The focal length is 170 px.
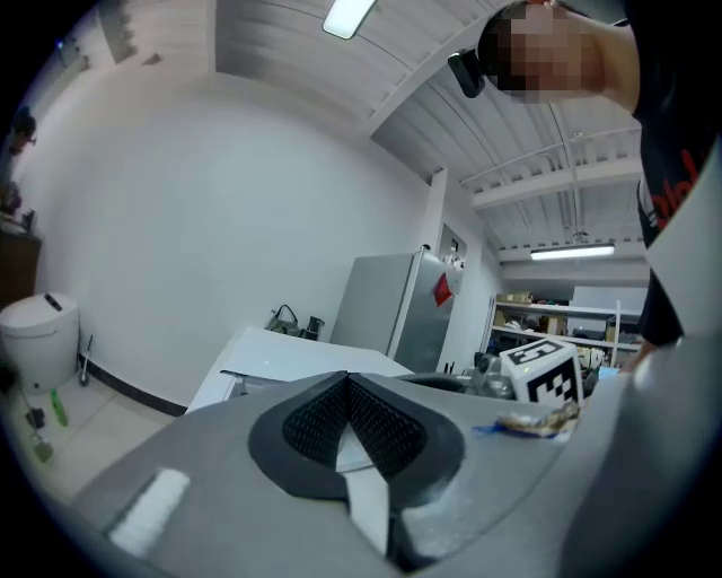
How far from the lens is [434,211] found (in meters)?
1.540

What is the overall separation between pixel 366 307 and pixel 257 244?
0.776m

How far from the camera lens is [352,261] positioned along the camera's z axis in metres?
1.272

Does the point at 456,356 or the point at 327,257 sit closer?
the point at 327,257

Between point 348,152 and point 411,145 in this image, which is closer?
point 348,152

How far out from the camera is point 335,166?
1170mm

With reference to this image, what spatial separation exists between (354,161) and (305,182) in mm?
494

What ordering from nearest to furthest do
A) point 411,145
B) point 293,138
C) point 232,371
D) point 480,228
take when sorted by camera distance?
point 232,371 → point 293,138 → point 411,145 → point 480,228

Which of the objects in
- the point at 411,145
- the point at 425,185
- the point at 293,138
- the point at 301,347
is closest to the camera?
the point at 301,347

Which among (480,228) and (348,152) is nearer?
(348,152)

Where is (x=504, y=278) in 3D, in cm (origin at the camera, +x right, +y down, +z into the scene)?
(296.0, -19.9, 295.5)

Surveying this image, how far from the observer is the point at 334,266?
47.38 inches

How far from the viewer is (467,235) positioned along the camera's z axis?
1694 millimetres

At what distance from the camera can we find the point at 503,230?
218.0 cm

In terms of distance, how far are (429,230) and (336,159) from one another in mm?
1038

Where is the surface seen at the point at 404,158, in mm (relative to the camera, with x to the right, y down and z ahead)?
(435, -1363, 1515)

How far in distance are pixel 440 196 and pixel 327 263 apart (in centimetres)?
132.7

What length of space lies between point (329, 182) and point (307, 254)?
1.938 ft

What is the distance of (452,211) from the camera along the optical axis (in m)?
1.556

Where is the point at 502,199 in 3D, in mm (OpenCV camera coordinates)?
(1553, -988, 1455)

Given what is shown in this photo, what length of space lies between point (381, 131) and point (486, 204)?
143.9cm

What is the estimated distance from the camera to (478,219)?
6.118 feet

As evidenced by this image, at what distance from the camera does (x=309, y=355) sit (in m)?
0.381
